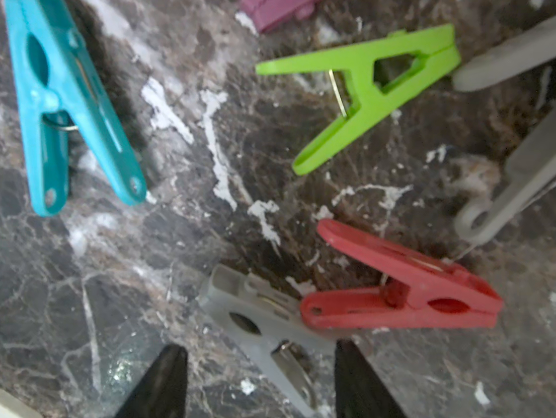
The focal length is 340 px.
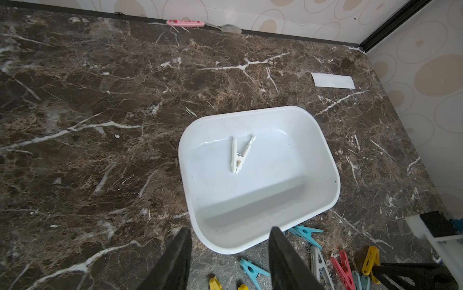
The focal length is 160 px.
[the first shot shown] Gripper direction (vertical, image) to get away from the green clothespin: down.
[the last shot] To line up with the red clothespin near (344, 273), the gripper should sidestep right.
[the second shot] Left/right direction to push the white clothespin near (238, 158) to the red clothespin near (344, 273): right.
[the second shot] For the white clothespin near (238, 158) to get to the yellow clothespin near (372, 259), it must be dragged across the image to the right.
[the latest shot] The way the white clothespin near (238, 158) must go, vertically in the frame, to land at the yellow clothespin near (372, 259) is down.
